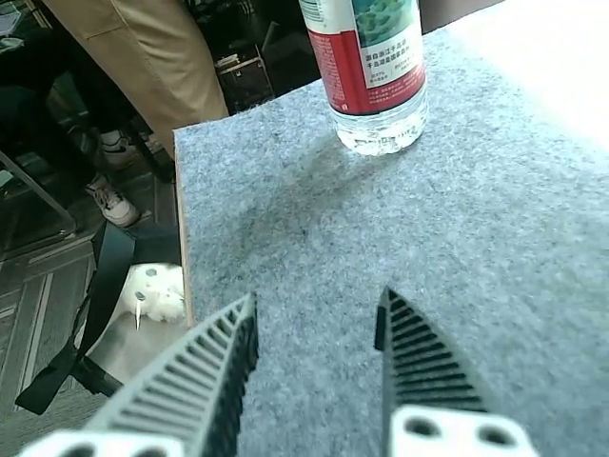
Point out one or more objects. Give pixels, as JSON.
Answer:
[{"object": "water bottle", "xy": [376, 76]}]

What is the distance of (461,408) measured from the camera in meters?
0.082

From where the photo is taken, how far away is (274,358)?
0.668 feet

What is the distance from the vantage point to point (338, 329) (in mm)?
204

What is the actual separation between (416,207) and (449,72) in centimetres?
11.9

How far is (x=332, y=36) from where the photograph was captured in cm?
21.4

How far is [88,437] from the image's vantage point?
0.074 metres

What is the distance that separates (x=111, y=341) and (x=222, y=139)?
0.206 m

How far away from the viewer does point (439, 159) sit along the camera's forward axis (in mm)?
249

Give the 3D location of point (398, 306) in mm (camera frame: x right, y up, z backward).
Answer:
(27, -22, -121)

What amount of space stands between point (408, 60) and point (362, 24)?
0.116 feet

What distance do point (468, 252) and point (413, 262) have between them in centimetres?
2.6

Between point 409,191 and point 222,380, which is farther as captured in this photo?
point 409,191

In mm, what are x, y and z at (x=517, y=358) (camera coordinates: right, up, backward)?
(87, -52, -175)

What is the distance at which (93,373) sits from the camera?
0.372 metres

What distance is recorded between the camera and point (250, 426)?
18.8 cm
